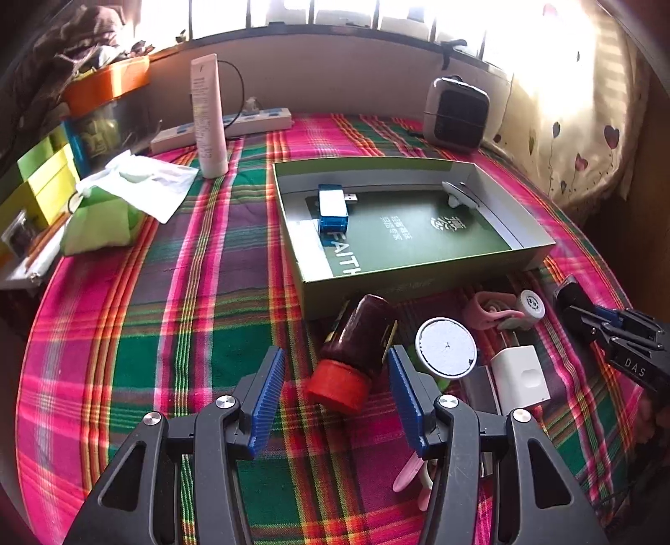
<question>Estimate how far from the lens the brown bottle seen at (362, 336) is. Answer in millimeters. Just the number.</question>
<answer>116</answer>
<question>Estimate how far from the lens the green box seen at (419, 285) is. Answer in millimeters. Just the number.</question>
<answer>154</answer>
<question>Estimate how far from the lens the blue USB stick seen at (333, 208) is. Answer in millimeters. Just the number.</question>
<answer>199</answer>
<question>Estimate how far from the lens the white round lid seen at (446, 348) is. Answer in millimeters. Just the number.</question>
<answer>113</answer>
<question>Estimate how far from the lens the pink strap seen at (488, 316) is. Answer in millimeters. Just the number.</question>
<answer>144</answer>
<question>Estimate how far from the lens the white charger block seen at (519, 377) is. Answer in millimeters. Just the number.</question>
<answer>114</answer>
